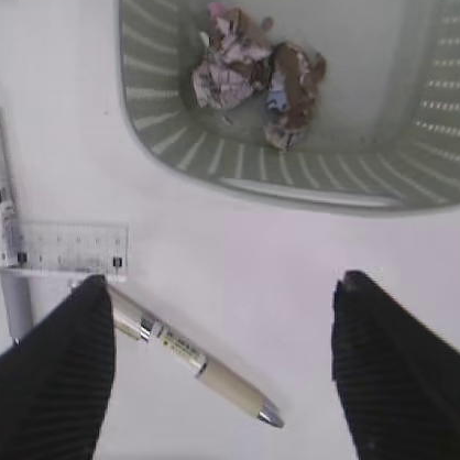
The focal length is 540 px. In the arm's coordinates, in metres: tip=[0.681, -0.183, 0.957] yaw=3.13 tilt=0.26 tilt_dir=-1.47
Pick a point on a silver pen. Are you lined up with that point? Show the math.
Silver pen: pixel (134, 321)
Spot straight below the gripper: (225, 173)
Offset right in the picture ≈ -0.047 m
Offset up in the picture ≈ -0.077 m
Picture right, in the arm's axes = (cos(yaw), sin(yaw)) = (cos(3.13), sin(3.13)) = (-1.000, 0.012)
Picture up, in the arm's axes = (-sin(yaw), cos(yaw)) = (-0.012, -1.000)
Move = offset right × picture right + offset up × picture up = -0.047 × (-1.000, 0.012) + (-0.077) × (-0.012, -1.000) = (0.048, 0.076) m
Goal = tip + move = (0.681, -0.183) + (0.048, 0.076) = (0.729, -0.107) m
Length of the move = √(0.048² + 0.076²) = 0.090 m
Lined up (within 0.02 m)? 0.090 ≥ 0.02, so no
